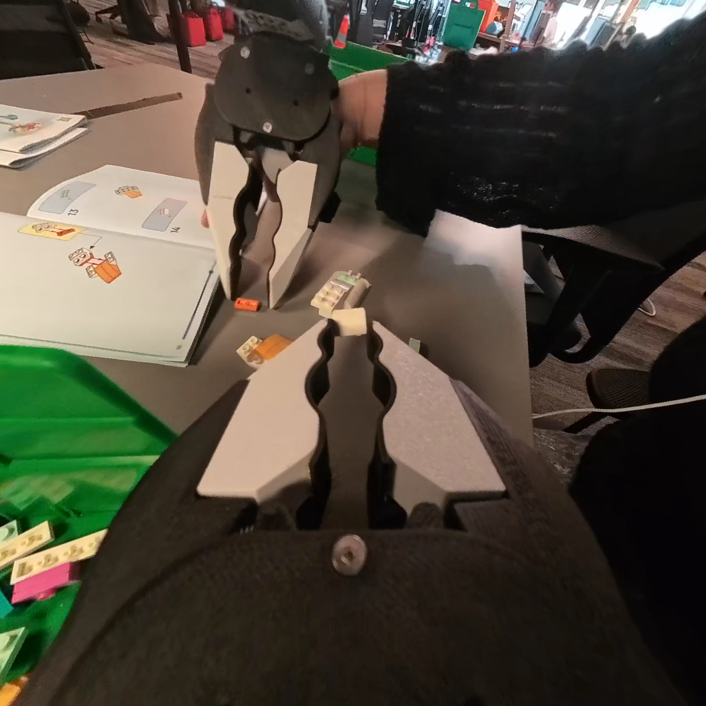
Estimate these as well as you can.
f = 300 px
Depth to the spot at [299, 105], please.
188mm
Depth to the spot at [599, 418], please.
648mm
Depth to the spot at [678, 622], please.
155mm
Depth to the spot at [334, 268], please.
275mm
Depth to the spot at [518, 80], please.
213mm
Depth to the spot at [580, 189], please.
235mm
